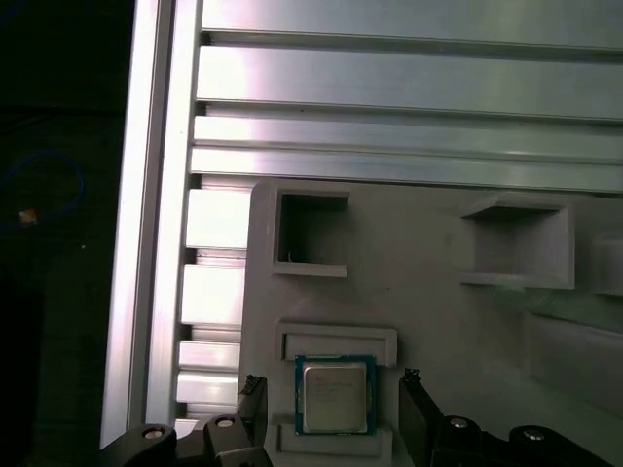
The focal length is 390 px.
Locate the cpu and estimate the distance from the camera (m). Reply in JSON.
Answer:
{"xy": [336, 394], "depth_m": 0.177}

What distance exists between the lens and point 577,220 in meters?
0.197

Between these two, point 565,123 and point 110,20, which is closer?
point 565,123

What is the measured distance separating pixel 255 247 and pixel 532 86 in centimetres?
17.4

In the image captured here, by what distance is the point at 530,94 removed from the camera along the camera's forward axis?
0.208 m

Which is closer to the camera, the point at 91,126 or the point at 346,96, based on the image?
the point at 346,96

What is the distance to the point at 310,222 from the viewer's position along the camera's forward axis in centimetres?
19.6

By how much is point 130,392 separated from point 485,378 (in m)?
0.181

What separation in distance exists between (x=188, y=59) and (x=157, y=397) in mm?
181

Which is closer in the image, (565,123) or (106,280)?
(565,123)

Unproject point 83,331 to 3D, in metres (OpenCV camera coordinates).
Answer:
(-0.619, 0.252, 1.032)

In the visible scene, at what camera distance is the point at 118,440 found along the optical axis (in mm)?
96

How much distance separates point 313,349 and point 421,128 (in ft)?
0.423

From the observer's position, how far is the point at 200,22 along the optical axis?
0.692 ft

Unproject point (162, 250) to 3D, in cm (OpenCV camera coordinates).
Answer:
(-7.9, 0.7, 20.3)

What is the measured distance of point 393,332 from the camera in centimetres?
18.2

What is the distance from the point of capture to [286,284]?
19.4cm

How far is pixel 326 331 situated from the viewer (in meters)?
0.183
